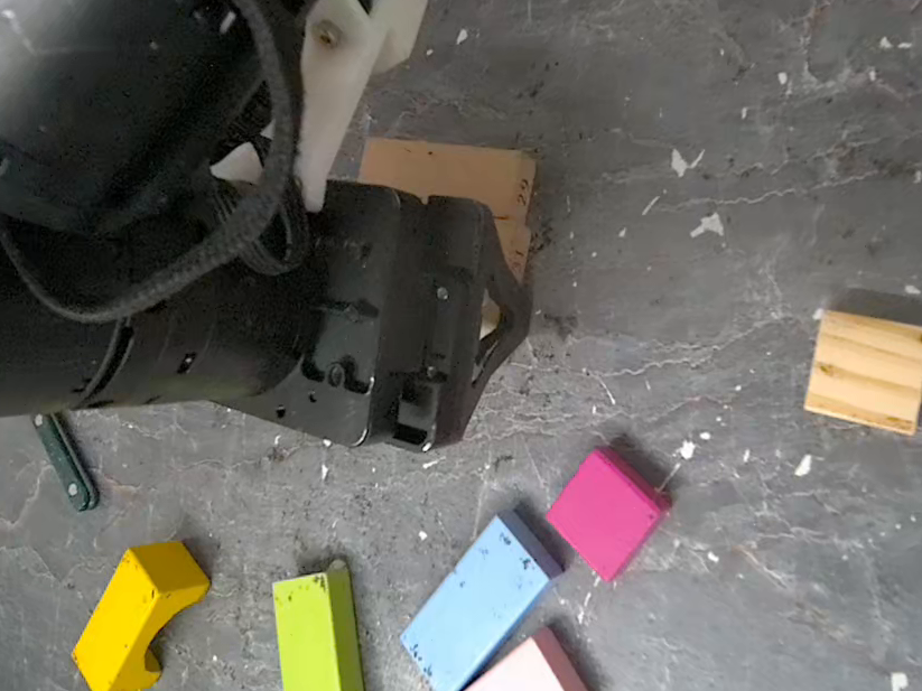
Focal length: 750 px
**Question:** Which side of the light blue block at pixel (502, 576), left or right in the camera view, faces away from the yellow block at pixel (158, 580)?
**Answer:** Right

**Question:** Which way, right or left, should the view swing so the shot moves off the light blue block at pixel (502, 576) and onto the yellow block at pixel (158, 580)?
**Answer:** Left

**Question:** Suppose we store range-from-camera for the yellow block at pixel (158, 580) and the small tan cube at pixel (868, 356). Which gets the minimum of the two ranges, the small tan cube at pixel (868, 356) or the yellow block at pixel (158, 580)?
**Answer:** The small tan cube

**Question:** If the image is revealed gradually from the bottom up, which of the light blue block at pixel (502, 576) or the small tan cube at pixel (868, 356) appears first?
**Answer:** The light blue block

